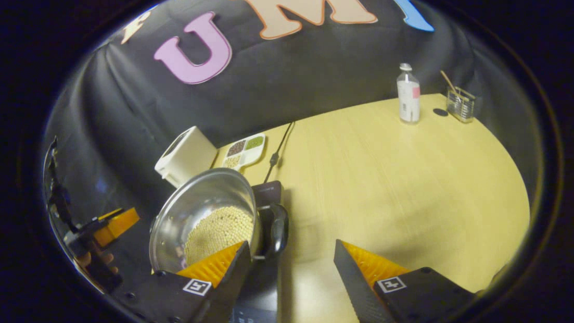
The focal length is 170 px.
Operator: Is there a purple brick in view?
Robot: no
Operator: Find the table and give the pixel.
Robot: 399,191
